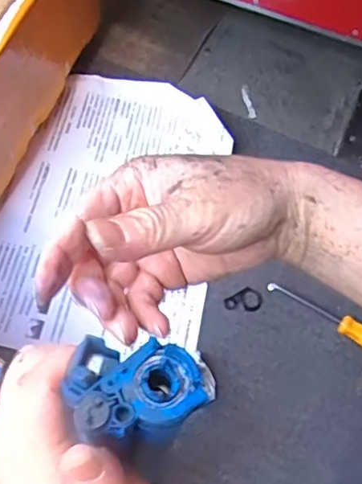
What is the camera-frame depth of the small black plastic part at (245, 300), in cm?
69.8
